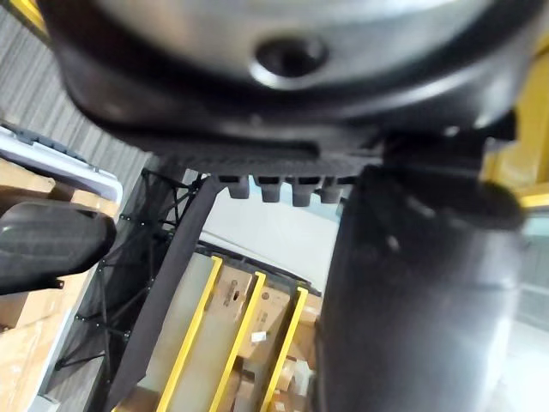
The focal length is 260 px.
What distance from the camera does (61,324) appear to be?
580mm

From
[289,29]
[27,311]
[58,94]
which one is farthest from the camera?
[58,94]

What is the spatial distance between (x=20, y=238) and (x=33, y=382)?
407mm

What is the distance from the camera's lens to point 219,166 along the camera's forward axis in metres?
0.070

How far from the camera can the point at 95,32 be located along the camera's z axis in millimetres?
38

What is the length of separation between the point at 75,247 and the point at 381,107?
60.1 centimetres

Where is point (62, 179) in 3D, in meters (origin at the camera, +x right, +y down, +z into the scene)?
(-0.398, -0.073, 0.456)

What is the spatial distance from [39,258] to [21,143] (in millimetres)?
178

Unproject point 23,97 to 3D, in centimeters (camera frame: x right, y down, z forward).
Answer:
(-90.3, -42.3, 86.5)

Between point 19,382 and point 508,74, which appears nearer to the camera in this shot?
point 508,74

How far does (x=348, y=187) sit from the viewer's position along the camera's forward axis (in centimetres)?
10.0

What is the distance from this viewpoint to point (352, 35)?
1.50 inches

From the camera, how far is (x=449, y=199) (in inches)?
1.73

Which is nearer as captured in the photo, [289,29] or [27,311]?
[289,29]

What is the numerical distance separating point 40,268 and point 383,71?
57.8 cm

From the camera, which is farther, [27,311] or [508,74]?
[27,311]

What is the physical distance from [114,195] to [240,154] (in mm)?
630

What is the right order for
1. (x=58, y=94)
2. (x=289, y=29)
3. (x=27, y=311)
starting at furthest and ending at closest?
(x=58, y=94) > (x=27, y=311) > (x=289, y=29)

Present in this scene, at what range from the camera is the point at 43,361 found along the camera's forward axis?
559mm

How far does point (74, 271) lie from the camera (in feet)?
1.690

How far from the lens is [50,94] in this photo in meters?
0.964

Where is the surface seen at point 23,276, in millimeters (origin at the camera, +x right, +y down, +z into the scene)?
(-410, 87, 398)

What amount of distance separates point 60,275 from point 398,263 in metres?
0.635
